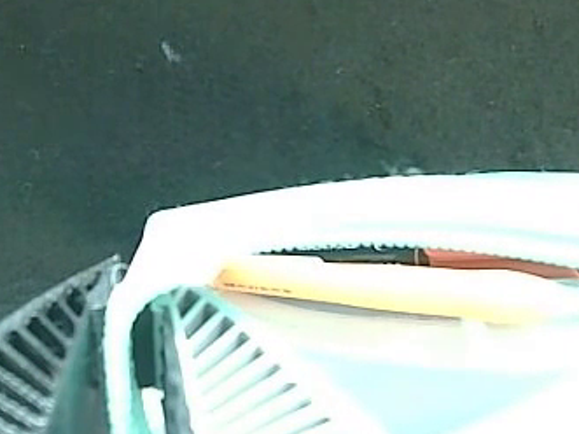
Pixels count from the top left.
> What's the depth to the spot at pixel 100,307? Use centimeters. Leave out the unit.
12.9
> What's the depth to the spot at pixel 394,25? Use centimeters. Leave out the unit.
24.1
> What's the depth to the spot at pixel 168,328? Use centimeters. Leave out the unit.
12.3
> What's the depth to the spot at pixel 160,303? Use centimeters. Leave out the unit.
12.9
